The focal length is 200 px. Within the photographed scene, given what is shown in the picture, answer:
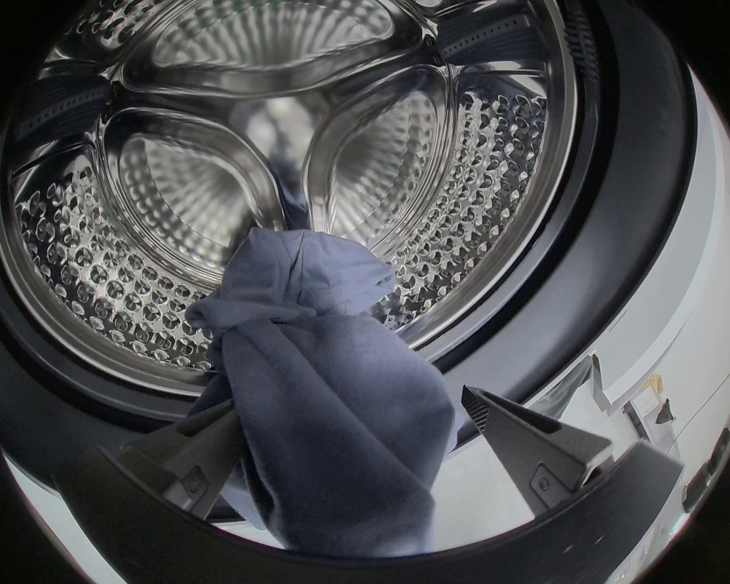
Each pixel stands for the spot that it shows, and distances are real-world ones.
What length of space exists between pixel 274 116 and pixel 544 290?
0.950 ft

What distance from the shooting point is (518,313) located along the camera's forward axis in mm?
105

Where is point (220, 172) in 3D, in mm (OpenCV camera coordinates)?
(-170, -140, 180)

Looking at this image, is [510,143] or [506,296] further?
[510,143]

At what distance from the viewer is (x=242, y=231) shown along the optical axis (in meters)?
0.235

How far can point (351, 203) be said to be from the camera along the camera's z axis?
275 mm

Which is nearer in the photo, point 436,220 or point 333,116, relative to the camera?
point 333,116

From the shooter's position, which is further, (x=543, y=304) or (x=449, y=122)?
(x=449, y=122)

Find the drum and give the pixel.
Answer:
(191, 190)

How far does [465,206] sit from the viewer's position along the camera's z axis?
259 mm

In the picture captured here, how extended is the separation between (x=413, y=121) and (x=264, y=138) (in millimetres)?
212

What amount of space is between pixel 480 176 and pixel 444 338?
0.802 ft

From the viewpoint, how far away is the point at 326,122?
18.2cm

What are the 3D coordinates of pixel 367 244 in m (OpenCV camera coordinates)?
(0.005, -0.076, 0.319)

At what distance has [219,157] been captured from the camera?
0.551 ft

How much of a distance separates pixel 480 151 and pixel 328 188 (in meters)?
0.222

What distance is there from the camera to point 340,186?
247mm

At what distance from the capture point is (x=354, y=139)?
210mm
